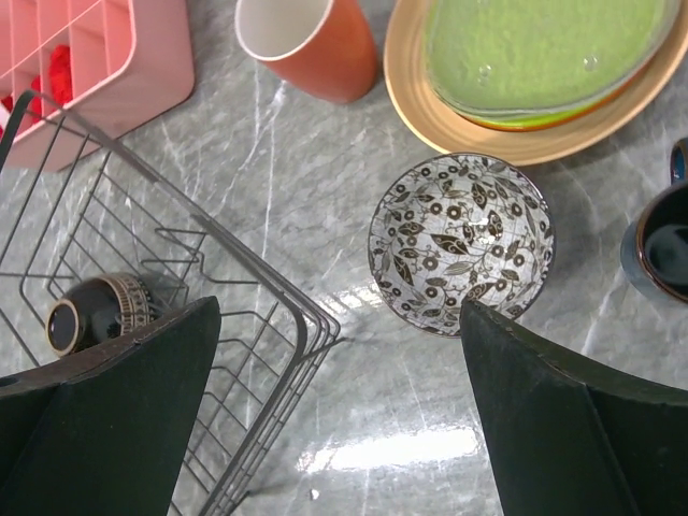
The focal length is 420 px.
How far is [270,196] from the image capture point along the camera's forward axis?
0.407m

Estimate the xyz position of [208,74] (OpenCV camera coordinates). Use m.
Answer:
(-0.159, -0.199, 0.461)

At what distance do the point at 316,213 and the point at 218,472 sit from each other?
0.268m

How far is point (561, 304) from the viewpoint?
0.942 ft

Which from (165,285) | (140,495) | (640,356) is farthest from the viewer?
(165,285)

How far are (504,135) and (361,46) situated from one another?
12.6 cm

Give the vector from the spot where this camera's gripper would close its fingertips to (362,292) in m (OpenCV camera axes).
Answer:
(0.014, 0.013, 0.206)

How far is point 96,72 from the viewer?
1.571 ft

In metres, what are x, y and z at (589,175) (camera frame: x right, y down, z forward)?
(0.162, -0.055, 0.287)

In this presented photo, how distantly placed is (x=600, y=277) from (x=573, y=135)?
0.095m

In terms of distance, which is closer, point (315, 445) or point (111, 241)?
point (315, 445)

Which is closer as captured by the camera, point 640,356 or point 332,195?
point 640,356

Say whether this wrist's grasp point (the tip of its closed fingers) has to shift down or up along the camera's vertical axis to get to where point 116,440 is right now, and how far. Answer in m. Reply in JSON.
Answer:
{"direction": "down", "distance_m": 0.020}

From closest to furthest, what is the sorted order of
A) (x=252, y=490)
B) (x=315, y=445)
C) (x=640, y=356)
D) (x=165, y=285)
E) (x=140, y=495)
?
(x=140, y=495)
(x=640, y=356)
(x=315, y=445)
(x=252, y=490)
(x=165, y=285)

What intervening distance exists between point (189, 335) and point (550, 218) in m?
0.205

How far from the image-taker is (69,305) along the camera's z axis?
39.6cm

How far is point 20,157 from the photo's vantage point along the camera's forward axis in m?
0.508

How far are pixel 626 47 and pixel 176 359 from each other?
29.0cm

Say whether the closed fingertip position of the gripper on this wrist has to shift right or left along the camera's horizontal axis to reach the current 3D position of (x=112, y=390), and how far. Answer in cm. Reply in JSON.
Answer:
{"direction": "left", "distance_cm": 4.4}

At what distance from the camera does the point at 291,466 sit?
370mm

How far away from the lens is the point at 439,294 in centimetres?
30.7

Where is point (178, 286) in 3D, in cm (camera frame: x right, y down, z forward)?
(-18.4, 3.2, 44.8)

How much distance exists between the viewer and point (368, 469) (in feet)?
1.110

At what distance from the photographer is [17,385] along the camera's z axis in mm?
73

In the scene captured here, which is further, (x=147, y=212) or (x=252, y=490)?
(x=147, y=212)

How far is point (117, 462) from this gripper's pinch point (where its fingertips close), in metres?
0.080

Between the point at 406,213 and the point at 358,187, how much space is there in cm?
7.3
